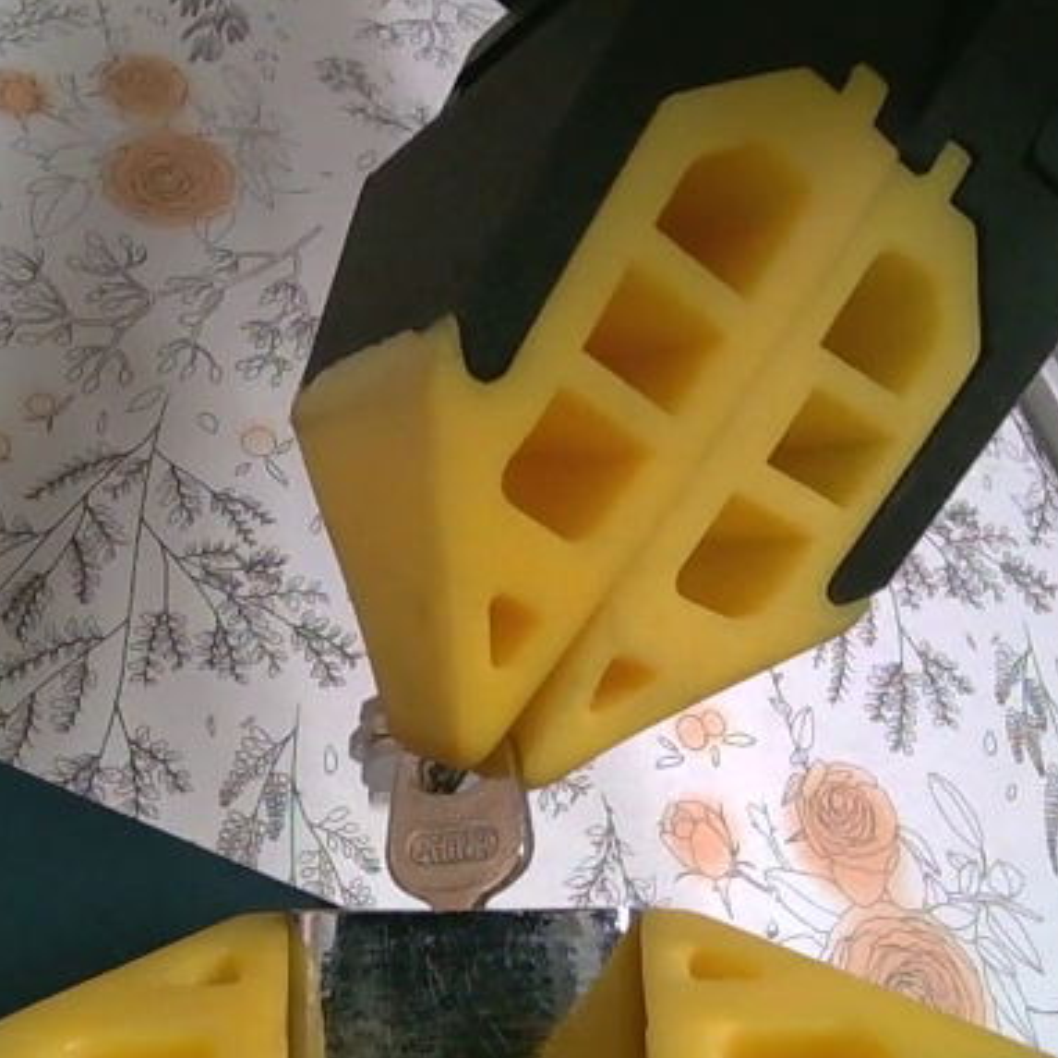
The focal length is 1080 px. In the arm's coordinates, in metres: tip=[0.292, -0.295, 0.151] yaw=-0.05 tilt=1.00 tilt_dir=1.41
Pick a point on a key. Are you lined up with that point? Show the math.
Key: pixel (461, 846)
Going straight down, the gripper lands at: (465, 967)
Offset right in the picture ≈ 0.000 m
Offset up in the picture ≈ 0.010 m
Picture right, in the arm's axes = (cos(yaw), sin(yaw)) = (cos(-0.05), sin(-0.05)) = (0.999, -0.050)
Picture up, in the arm's axes = (-sin(yaw), cos(yaw)) = (0.050, 0.999)
Move = offset right × picture right + offset up × picture up = 0.000 × (0.999, -0.050) + 0.010 × (0.050, 0.999) = (0.001, 0.010) m
New position = tip + move = (0.292, -0.295) + (0.001, 0.010) = (0.293, -0.285) m
Distance to move = √(0.001² + 0.010²) = 0.010 m
Lined up (within 0.02 m)? 0.010 < 0.02, so yes
